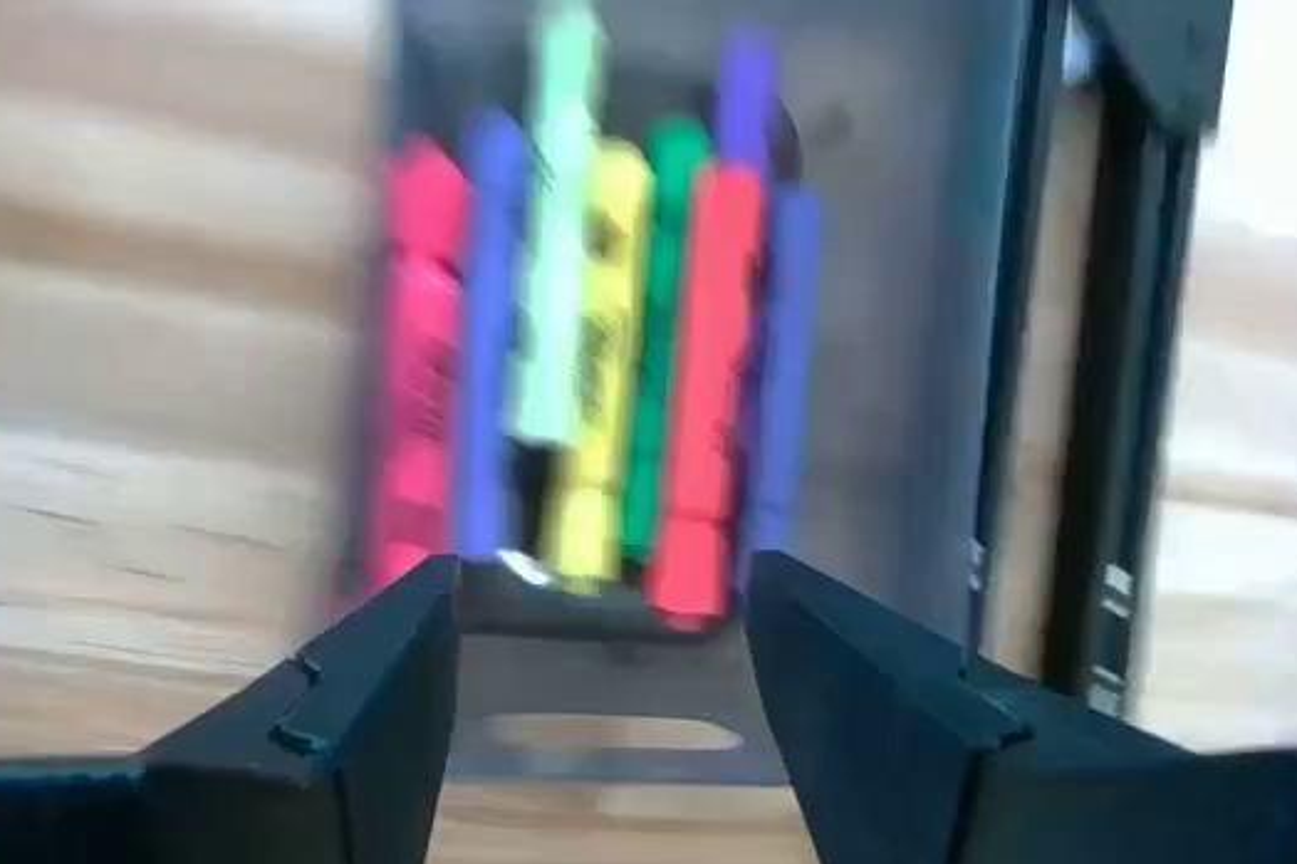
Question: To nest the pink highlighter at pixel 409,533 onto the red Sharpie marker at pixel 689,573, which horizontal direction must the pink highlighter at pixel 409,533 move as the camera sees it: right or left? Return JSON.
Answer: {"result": "right"}

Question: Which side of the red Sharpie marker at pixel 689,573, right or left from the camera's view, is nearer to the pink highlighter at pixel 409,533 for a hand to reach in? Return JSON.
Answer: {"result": "left"}

